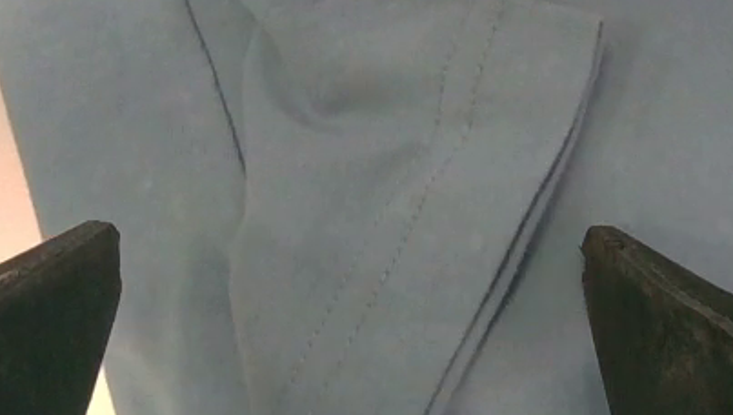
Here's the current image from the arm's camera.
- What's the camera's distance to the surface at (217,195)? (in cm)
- About 19.7 cm
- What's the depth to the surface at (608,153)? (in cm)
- About 16.2 cm
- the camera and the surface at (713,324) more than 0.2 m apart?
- No
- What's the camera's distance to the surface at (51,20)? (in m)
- About 0.215 m
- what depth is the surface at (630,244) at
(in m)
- About 0.131 m
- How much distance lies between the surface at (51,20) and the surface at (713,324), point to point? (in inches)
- About 7.4 in
